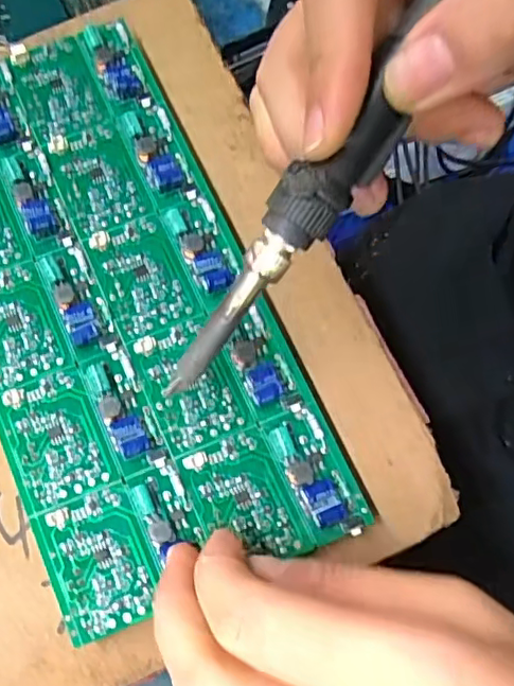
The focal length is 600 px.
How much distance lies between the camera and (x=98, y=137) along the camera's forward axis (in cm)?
24.2

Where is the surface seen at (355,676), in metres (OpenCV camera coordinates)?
(0.020, 0.071, 0.126)

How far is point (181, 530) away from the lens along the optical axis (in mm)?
194

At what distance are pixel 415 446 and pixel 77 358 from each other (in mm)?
126

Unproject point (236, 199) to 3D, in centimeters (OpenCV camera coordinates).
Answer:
(-1.1, -5.6, 25.7)

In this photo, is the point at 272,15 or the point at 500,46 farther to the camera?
the point at 272,15

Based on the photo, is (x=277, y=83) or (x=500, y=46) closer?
(x=500, y=46)

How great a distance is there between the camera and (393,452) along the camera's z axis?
22.7cm

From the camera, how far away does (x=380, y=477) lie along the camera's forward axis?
224mm

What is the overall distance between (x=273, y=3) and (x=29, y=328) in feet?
2.387

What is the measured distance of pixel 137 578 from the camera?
186 mm

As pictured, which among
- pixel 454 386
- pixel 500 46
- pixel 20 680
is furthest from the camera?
pixel 454 386

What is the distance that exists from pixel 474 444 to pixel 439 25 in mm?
278

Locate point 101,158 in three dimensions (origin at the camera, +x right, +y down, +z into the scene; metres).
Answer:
(-0.063, -0.071, 0.239)

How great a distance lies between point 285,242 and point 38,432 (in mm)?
103

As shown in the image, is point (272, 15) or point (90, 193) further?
point (272, 15)

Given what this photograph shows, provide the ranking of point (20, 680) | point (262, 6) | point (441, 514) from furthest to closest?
1. point (262, 6)
2. point (441, 514)
3. point (20, 680)

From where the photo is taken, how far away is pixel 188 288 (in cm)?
22.4

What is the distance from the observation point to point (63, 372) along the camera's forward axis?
0.206 m

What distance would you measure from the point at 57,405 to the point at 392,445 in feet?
0.398

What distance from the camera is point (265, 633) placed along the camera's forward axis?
13.4 cm

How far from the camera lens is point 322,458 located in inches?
8.22

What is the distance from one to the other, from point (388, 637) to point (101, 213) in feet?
0.572
